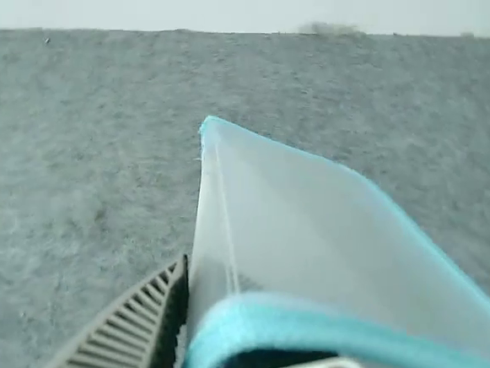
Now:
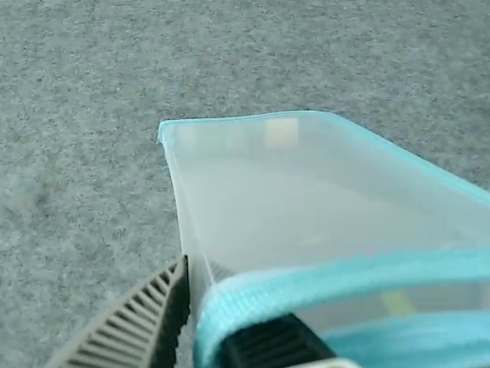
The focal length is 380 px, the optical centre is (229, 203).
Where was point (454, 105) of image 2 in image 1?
[488, 157]
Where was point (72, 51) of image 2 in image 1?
[133, 81]
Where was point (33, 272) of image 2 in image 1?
[89, 280]
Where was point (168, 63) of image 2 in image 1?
[219, 98]
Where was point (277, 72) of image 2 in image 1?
[320, 114]
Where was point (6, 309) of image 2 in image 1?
[62, 311]
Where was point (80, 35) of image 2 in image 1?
[141, 68]
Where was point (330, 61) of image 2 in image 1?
[370, 106]
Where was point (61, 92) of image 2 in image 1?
[121, 118]
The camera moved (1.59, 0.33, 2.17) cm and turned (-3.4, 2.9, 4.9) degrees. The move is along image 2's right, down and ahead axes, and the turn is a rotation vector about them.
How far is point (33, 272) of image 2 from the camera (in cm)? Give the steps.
Same point in image 1: (89, 280)
Lens distortion: small
With the camera's turn undone = (89, 280) rotated by (3.4, -2.9, -4.9) degrees = (75, 271)
Parallax in x = 75 - 33 = 42 px
Pixels from centre = 75 - 229 = -154 px
Depth = (focal length × move right - pixels from centre × move ahead) / parallax = (380 × 1.59 - (-154) × 2.17) / 42 = (604.2 - (-334.18)) / 42 = 938.38 / 42 = 22.3 cm
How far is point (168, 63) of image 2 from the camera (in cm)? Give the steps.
Same point in image 1: (219, 98)
Lens distortion: small
With the camera's turn undone = (219, 98) rotated by (3.4, -2.9, -4.9) degrees = (189, 75)
Parallax in x = 189 - 168 = 21 px
Pixels from centre = 189 - 229 = -40 px
Depth = (focal length × move right - pixels from centre × move ahead) / parallax = (380 × 1.59 - (-40) × 2.17) / 21 = (604.2 - (-86.8)) / 21 = 691 / 21 = 32.9 cm
